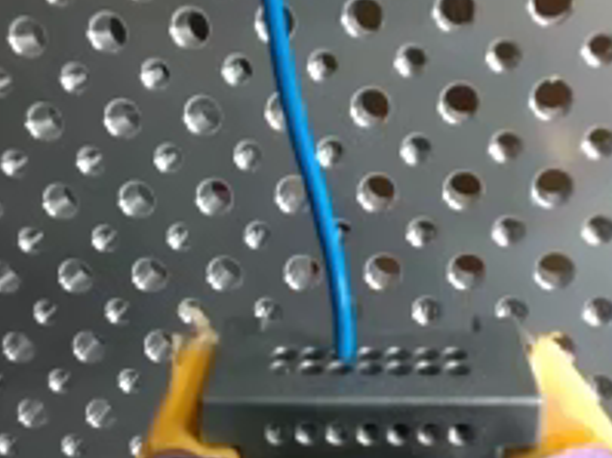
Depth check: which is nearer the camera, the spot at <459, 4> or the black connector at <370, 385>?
The black connector at <370, 385> is in front.
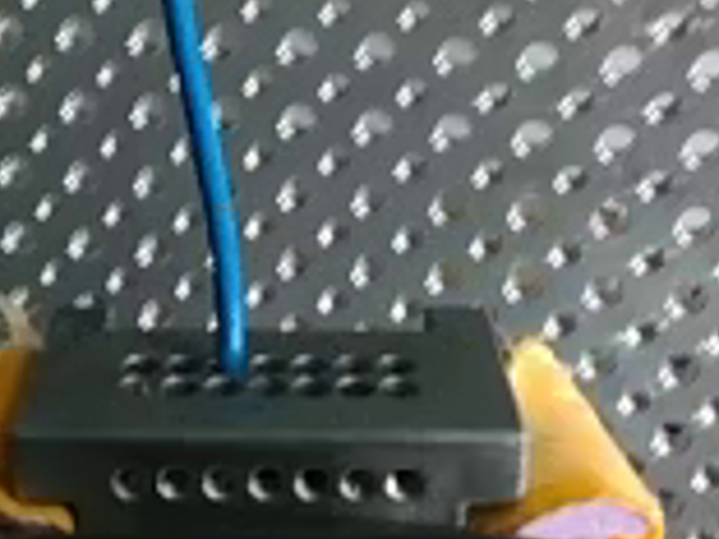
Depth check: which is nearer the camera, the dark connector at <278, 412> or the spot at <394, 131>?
The dark connector at <278, 412> is in front.
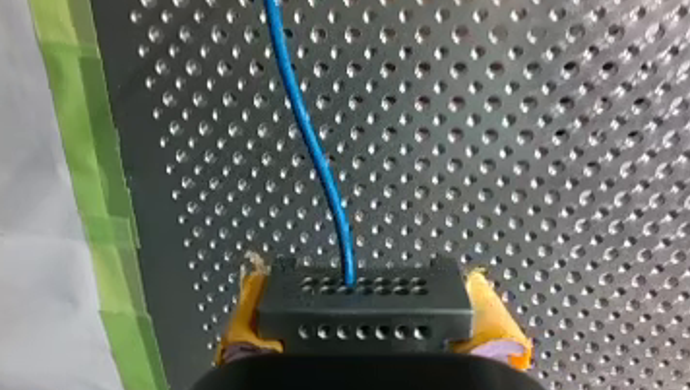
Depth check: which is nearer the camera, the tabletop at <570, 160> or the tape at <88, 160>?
The tabletop is in front.
